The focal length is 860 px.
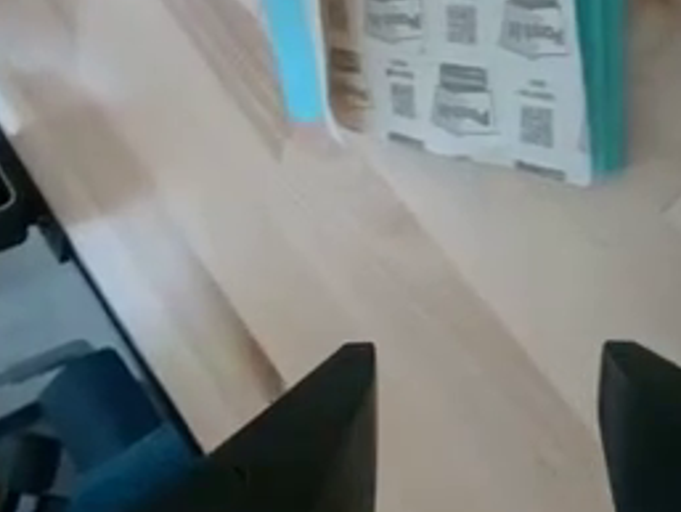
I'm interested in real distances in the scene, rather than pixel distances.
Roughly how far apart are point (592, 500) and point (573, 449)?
0.01m

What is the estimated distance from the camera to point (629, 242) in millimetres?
135

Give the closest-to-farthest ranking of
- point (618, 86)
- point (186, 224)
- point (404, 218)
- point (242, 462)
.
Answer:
point (242, 462)
point (618, 86)
point (404, 218)
point (186, 224)

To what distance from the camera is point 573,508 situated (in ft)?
0.56

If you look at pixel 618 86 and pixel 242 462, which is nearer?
pixel 242 462

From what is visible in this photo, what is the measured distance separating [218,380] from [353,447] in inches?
8.54

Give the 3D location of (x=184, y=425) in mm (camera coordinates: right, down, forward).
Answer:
(-60, 66, 342)

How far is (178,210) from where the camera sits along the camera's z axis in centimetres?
26.9

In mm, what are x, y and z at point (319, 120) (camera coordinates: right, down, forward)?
(-4, -30, 188)

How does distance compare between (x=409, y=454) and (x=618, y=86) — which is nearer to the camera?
(x=618, y=86)

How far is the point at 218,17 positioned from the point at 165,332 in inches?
5.57

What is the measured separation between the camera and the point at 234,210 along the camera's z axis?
0.24 m

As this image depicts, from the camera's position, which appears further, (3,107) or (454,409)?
(3,107)

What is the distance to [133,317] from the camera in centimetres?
33.9

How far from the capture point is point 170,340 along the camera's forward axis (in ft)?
1.03

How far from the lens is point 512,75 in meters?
0.14

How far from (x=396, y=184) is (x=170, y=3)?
8.9 cm

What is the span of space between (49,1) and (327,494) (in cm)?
26.1

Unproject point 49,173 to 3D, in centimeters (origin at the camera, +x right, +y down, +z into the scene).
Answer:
(-11.8, -3.4, 35.8)

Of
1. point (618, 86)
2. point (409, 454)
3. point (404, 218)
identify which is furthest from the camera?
point (409, 454)

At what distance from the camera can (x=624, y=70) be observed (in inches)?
4.87

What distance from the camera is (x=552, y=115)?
0.14m

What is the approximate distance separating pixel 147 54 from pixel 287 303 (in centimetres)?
8.2
